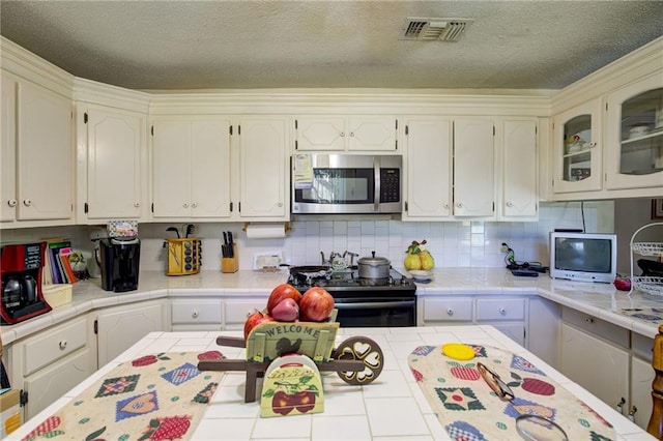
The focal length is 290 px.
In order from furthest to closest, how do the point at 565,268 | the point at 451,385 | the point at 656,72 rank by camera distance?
the point at 565,268 > the point at 656,72 > the point at 451,385

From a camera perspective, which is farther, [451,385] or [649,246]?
[649,246]

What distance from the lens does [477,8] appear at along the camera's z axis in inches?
61.2

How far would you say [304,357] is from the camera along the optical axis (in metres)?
0.74

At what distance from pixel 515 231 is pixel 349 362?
2456 millimetres

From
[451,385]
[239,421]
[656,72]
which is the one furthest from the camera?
[656,72]

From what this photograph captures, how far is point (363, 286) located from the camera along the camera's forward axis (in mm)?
1942

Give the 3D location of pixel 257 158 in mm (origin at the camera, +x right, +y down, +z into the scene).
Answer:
(-568, -472, 2246)

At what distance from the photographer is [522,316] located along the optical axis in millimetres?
1988

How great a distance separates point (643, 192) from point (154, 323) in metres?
3.03

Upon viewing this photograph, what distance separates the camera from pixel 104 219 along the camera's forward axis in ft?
6.71

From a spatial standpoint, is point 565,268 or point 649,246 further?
point 565,268

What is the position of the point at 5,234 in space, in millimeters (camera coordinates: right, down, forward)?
(-2146, 92, 1931)

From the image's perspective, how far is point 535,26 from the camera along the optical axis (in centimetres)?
169

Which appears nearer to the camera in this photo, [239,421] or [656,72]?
[239,421]

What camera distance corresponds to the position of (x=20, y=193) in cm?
158

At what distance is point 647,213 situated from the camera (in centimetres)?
217

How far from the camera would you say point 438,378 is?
87cm

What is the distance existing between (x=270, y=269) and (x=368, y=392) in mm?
1792

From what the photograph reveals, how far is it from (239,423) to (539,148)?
2.68m

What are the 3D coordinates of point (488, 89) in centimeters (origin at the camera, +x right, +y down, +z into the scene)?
(137, -114, 255)

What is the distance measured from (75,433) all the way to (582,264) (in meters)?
2.69

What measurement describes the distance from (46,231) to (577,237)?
3721mm
